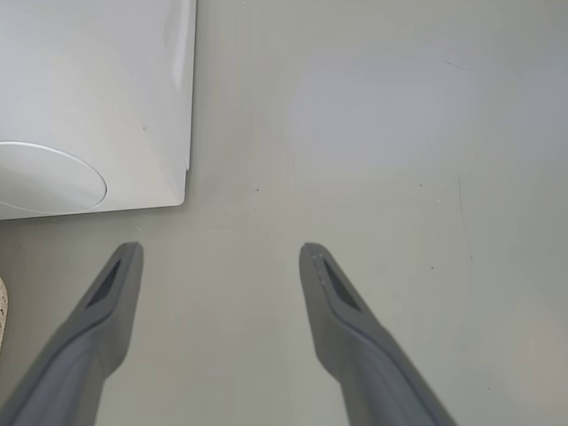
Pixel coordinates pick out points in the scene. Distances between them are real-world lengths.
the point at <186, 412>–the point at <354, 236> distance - 0.20 m.
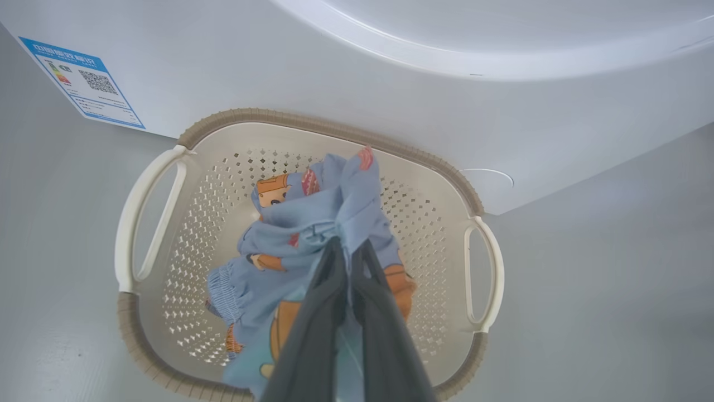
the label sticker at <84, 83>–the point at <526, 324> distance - 0.62 m.
